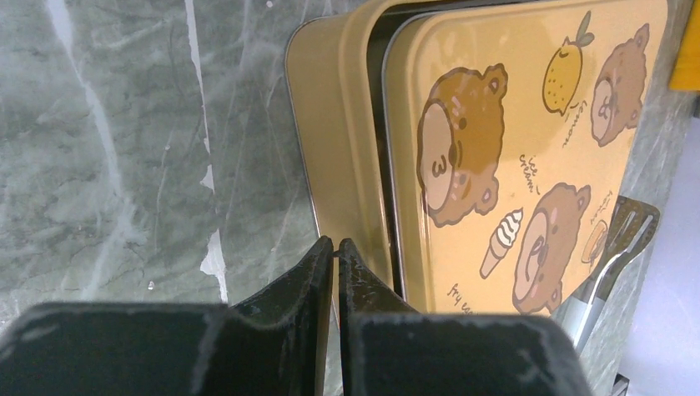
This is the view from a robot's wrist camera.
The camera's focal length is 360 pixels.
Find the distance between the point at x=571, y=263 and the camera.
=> 9.1 in
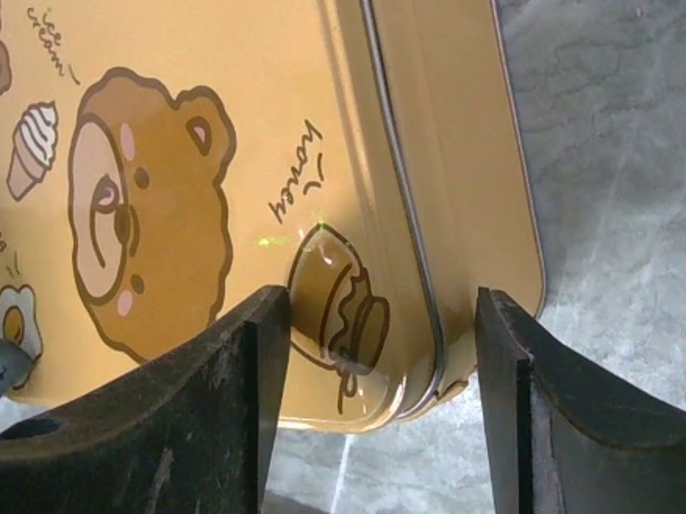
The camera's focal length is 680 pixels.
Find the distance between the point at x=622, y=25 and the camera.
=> 6.3 in
